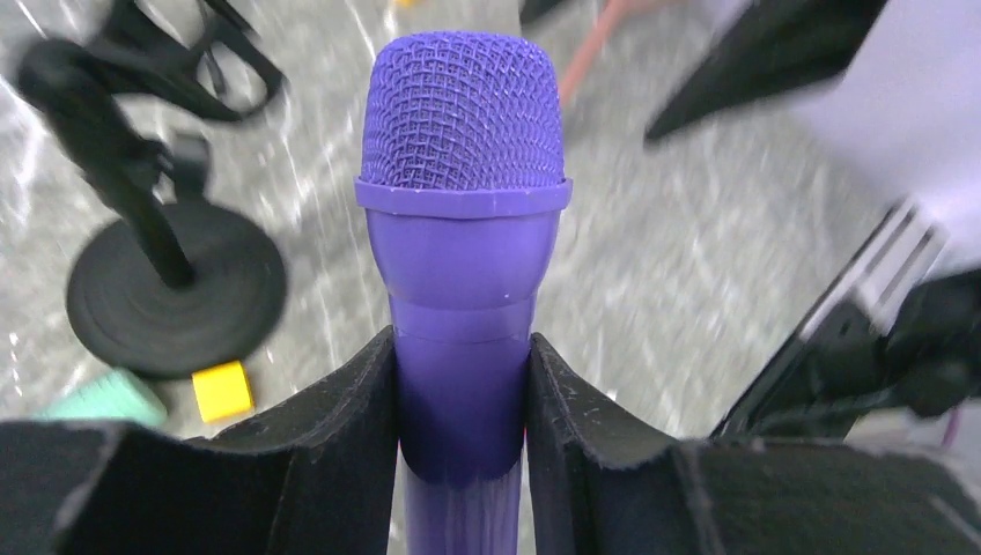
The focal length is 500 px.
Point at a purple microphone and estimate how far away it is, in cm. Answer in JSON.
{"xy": [464, 187], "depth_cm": 9.3}
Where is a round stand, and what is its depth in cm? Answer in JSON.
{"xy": [157, 330], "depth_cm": 28.0}
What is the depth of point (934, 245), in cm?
56.7
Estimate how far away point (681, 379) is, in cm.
39.7
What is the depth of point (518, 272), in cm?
10.4
